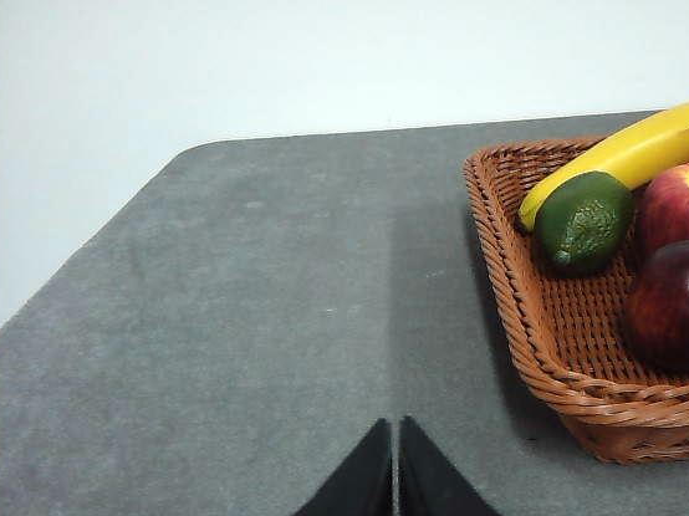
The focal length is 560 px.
**Question:** How wide is the green fruit near column 583, row 218, for grasping purposes? Report lengths in cm. Tell me briefly.
**Answer:** Somewhere near 5.2 cm.

**Question:** Guess how far the green fruit near column 583, row 218 is from the lens. Report lengths in cm. Tell me briefly.
**Answer:** Approximately 33.9 cm.

